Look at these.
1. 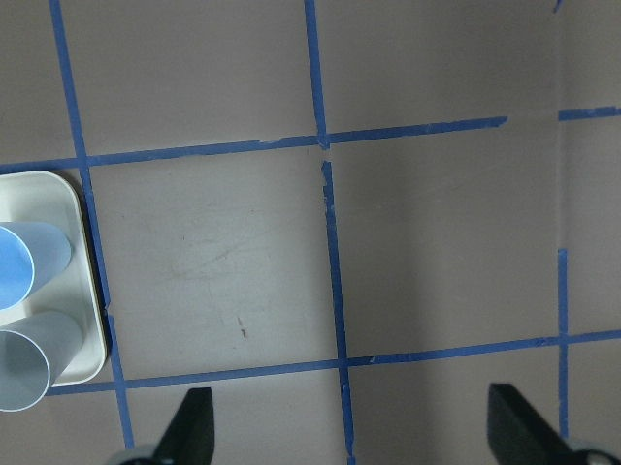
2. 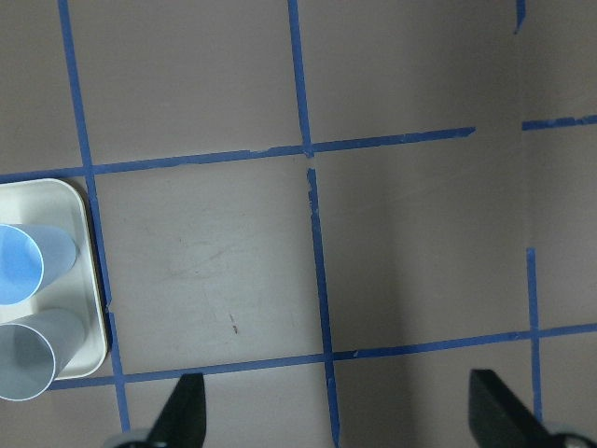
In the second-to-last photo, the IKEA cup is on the left.
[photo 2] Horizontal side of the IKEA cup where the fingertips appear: right
